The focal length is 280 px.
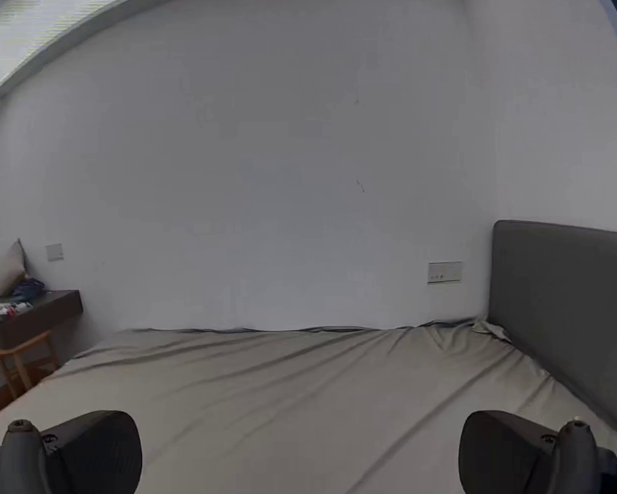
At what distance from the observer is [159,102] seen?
117.2 centimetres

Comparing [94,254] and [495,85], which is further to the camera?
[94,254]

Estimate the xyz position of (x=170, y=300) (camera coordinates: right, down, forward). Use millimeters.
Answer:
(-691, 255, 1297)

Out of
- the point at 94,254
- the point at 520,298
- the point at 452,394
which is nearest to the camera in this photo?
the point at 452,394

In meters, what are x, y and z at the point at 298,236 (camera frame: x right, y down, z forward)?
(-0.044, -0.047, 1.239)

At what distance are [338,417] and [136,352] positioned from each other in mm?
929

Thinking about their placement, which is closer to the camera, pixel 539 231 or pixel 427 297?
pixel 539 231

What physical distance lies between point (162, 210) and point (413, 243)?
46.29 inches

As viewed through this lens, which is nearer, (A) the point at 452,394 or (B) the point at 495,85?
(A) the point at 452,394

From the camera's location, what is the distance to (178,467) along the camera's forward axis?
47.1 cm

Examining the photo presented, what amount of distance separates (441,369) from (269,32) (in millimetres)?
1601

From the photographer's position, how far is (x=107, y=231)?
126.6cm

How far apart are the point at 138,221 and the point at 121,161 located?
1.099 feet

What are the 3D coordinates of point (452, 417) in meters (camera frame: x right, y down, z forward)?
(0.393, 0.440, 0.602)

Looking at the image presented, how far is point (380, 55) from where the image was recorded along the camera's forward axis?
111.8 centimetres

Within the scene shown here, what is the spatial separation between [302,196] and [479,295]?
977 millimetres

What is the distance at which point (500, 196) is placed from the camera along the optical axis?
46.00 inches

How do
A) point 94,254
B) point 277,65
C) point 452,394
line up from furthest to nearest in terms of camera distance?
point 94,254 → point 277,65 → point 452,394

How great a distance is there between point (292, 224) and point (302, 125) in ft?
1.441

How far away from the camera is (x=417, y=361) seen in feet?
3.047

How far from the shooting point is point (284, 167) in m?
1.205

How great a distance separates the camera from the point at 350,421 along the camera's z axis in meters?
0.645

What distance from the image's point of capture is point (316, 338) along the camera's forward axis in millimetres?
1182
